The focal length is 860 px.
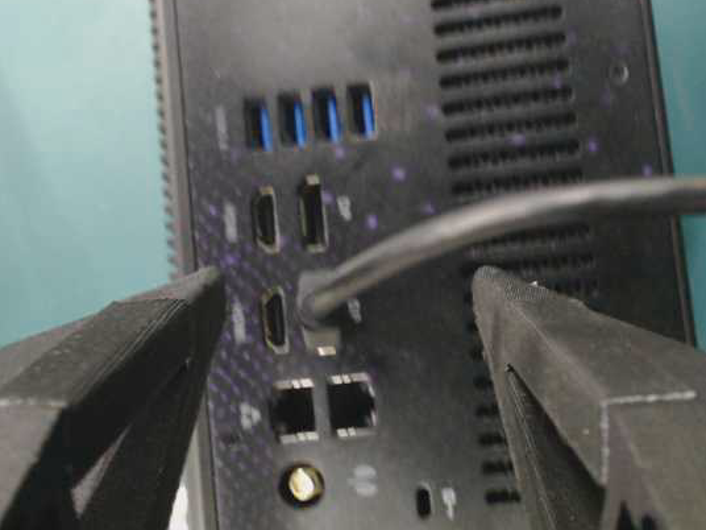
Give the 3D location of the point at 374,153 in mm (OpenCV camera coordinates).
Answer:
(5, -26, 202)

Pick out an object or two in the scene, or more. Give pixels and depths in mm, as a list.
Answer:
- USB (319, 303): 145 mm
- PC box (332, 20): 204 mm

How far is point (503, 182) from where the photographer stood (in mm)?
199

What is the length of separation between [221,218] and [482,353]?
7.0cm

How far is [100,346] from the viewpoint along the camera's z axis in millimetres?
108

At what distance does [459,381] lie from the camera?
0.643 feet

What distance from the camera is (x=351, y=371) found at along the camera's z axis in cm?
20.1

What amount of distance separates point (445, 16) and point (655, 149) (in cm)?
5.7

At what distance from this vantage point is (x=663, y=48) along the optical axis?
0.37 m

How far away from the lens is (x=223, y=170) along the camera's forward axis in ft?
0.68

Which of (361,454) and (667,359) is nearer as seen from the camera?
(667,359)

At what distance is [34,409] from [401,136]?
0.13 m

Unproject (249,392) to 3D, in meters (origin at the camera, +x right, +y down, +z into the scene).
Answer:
(-0.025, 0.030, 0.204)

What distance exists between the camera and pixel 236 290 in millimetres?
206

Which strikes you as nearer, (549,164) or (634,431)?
(634,431)

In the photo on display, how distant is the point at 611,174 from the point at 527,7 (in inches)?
1.72

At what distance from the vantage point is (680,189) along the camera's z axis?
0.335 ft

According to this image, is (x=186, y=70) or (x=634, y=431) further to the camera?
(x=186, y=70)
